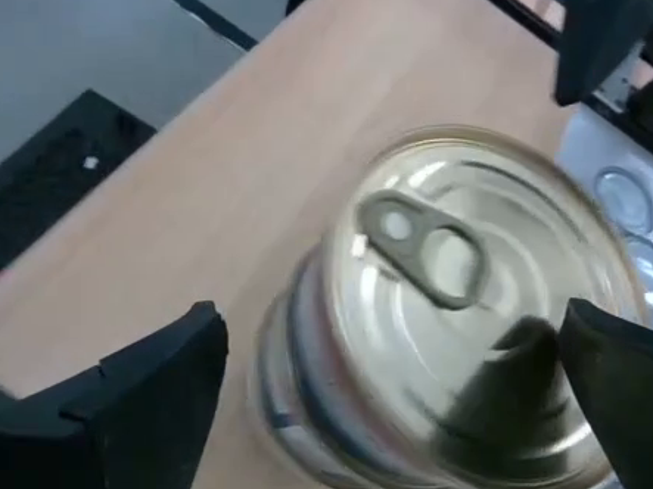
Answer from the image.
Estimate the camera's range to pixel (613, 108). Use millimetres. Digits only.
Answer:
591
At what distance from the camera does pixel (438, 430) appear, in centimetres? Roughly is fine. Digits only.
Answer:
9
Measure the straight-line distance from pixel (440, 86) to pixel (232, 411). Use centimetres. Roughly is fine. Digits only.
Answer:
22
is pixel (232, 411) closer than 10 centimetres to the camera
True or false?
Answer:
False
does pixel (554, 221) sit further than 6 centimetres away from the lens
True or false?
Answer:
True
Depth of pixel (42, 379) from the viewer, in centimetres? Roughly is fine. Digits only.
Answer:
17
